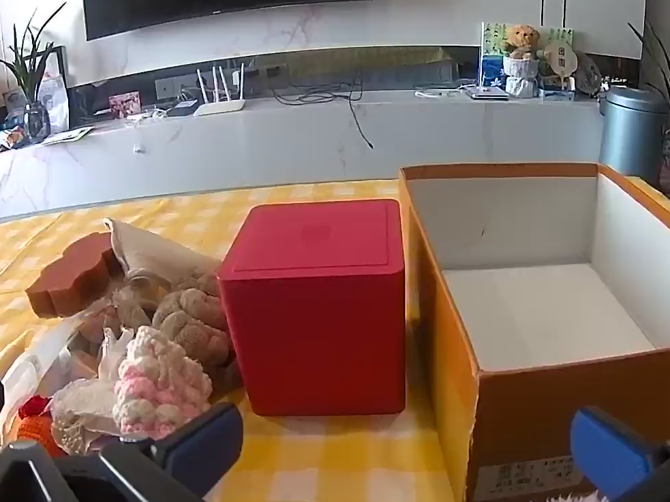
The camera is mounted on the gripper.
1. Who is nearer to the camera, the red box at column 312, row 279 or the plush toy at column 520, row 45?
the red box
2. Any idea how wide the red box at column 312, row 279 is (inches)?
4.5 in
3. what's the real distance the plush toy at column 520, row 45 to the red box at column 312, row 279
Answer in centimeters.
189.2 cm
